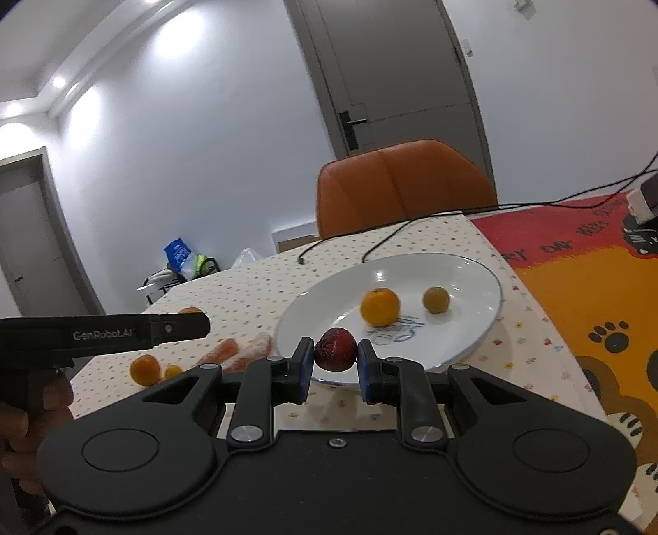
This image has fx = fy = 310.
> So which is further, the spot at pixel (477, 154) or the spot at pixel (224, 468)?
spot at pixel (477, 154)
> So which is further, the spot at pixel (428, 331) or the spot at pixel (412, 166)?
spot at pixel (412, 166)
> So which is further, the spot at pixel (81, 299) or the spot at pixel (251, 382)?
spot at pixel (81, 299)
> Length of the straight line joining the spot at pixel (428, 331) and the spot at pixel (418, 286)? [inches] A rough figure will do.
3
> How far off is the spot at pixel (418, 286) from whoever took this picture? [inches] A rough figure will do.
13
